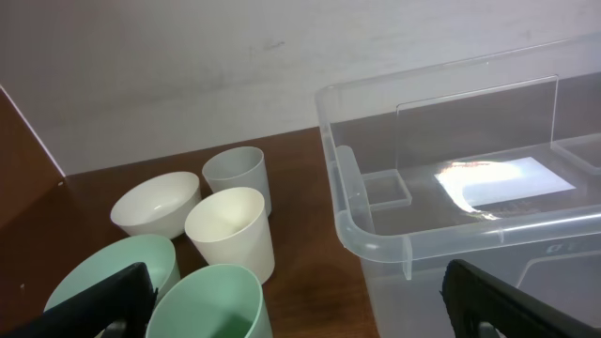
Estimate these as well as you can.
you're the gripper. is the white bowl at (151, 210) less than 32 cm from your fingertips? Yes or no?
no
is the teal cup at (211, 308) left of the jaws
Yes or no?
yes
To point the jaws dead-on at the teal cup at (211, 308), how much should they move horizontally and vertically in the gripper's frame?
left: 7.0 cm and down: 12.9 cm
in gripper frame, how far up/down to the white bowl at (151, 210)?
down: 18.0 cm
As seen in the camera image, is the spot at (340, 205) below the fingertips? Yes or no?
no
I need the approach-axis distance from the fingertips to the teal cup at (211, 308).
9.4 cm
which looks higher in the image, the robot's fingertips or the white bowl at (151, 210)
the white bowl at (151, 210)
